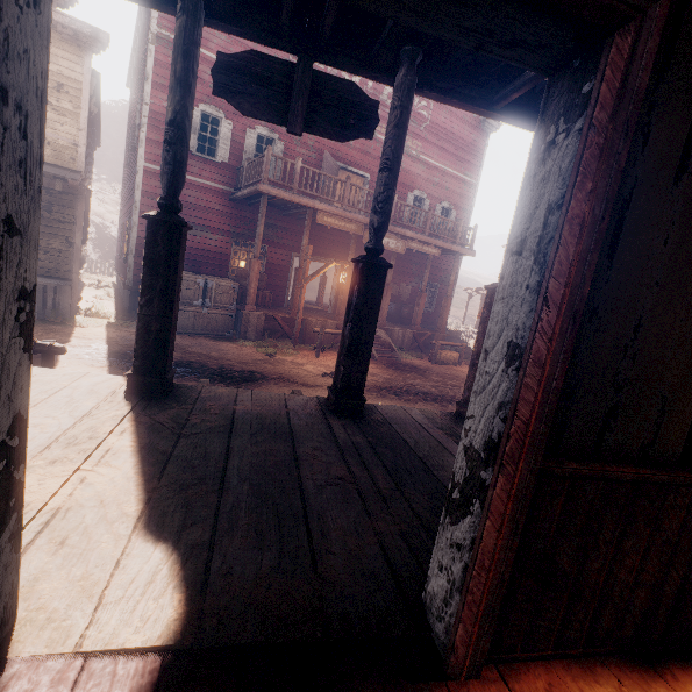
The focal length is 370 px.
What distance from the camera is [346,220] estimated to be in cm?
1280

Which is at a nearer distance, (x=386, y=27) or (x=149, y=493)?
(x=149, y=493)

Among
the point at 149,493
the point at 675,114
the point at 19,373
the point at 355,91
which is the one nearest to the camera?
the point at 19,373

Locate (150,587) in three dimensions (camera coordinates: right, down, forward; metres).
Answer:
(-0.79, 0.97, 1.49)

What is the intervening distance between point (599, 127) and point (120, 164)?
5726 centimetres

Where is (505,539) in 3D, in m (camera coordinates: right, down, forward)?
(0.55, 0.67, 1.31)

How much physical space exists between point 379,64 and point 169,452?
167 inches

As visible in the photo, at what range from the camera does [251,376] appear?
8.28 meters

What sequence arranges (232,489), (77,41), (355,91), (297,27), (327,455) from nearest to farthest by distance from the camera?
(232,489), (327,455), (297,27), (355,91), (77,41)

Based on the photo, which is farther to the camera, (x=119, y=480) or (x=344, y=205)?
(x=344, y=205)

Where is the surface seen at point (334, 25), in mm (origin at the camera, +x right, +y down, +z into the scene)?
(-119, -3191, 3669)

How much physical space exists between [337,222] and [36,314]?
30.0 feet

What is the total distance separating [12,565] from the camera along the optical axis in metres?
1.20

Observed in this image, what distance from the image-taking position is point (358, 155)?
16025 mm

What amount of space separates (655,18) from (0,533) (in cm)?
244

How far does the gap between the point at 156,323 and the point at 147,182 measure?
11.2 m

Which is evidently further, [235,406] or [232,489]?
[235,406]

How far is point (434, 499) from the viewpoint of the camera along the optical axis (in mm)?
2617

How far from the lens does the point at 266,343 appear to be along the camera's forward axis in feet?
38.7

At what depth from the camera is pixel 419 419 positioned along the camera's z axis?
14.0ft

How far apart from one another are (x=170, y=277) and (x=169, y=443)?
1.53m

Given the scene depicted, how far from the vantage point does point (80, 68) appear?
10.5 metres

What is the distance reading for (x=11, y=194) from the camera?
0.93 metres
